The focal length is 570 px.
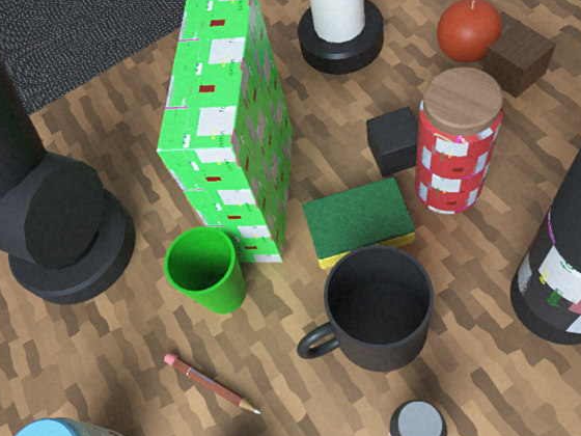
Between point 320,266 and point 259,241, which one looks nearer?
point 259,241

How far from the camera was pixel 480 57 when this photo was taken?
2.100 ft

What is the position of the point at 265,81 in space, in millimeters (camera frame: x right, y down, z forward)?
(-23, -123, 515)

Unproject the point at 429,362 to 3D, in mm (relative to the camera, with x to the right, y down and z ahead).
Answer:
(126, 132, 524)

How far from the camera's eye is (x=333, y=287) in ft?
1.650

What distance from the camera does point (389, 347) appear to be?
44.9 centimetres

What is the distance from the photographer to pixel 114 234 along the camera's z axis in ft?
1.960

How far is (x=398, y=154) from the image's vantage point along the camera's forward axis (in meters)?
0.584

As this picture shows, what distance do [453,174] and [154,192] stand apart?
334 millimetres

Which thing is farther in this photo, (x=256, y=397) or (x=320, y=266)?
(x=320, y=266)

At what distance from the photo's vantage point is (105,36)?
2.100 meters

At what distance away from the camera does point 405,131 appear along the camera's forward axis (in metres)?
0.584

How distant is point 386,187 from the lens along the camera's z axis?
57.6 cm

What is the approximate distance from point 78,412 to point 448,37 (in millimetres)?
546

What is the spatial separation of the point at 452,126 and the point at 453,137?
0.050ft

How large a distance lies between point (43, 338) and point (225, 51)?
362 millimetres
